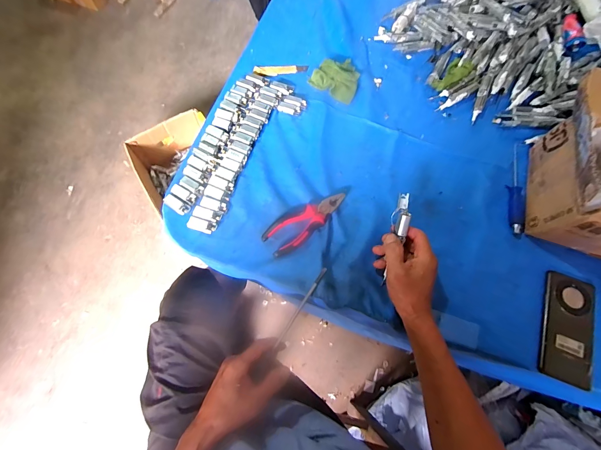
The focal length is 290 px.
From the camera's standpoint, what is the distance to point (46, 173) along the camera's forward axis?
122.4 centimetres

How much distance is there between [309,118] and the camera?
22.79 inches

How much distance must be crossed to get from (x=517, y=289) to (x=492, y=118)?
0.340 meters

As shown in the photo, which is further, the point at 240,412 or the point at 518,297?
the point at 518,297

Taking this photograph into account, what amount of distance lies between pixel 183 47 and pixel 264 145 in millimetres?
1280

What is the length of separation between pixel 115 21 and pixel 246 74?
4.590 feet

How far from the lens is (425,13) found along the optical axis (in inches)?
25.95

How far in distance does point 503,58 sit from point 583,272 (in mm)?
442

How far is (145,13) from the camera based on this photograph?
148.1 cm

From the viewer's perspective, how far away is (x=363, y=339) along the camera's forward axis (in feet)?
3.356

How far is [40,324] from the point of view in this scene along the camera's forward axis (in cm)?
102.1

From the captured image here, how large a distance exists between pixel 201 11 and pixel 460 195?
1701 mm

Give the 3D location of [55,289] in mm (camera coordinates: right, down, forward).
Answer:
(-889, 232, 1061)

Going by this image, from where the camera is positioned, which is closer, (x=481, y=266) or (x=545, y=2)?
(x=481, y=266)

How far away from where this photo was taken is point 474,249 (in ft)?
1.640

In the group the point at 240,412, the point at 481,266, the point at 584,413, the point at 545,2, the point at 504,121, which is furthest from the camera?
the point at 584,413

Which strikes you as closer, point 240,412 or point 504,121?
point 240,412

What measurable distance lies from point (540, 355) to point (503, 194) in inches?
10.55

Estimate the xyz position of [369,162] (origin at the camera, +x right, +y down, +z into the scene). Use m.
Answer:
(0.131, -0.118, 0.553)

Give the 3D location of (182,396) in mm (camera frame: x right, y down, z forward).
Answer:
(-168, 245, 418)

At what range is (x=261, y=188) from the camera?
524mm

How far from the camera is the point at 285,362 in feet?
3.303

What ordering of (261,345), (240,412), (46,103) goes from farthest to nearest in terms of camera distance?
(46,103)
(261,345)
(240,412)
